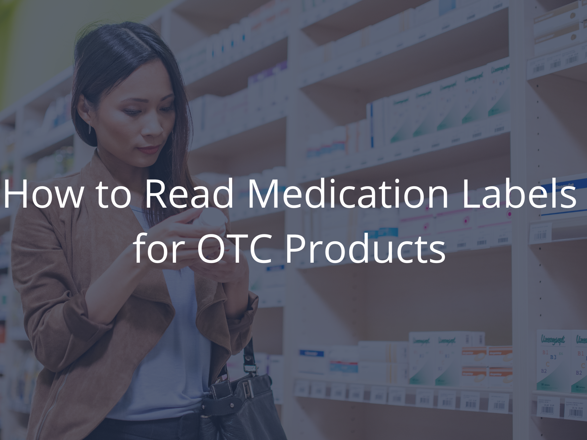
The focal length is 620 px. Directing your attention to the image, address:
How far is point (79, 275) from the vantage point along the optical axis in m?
1.36

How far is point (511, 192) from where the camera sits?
209cm

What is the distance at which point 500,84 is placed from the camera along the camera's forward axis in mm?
2218

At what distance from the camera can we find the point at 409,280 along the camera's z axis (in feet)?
9.80

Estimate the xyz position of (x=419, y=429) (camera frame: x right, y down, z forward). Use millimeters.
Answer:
(580, 968, 2844)

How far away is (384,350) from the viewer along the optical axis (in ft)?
8.29

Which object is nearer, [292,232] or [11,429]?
[292,232]

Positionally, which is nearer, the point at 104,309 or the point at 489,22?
the point at 104,309

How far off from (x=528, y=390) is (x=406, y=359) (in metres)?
0.56

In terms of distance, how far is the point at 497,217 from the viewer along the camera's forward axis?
2186mm

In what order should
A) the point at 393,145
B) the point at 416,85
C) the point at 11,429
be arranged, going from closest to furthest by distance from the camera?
1. the point at 393,145
2. the point at 416,85
3. the point at 11,429

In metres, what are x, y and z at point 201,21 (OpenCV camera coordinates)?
(-0.62, -1.34, 4.15)

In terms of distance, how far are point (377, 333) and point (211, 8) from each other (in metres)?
2.36

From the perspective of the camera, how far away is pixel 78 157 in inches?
179

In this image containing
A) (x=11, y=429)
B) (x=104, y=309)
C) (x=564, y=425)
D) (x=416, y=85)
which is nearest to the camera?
(x=104, y=309)

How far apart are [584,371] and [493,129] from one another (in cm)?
86

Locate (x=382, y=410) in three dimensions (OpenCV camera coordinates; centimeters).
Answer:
(43, 93, 302)

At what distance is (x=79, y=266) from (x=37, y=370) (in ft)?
12.2

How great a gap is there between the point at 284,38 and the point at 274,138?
661 millimetres

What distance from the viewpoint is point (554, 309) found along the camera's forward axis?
2058 millimetres

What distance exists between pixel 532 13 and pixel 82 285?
5.71 feet

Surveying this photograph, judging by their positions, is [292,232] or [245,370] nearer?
[245,370]

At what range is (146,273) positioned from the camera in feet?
4.23
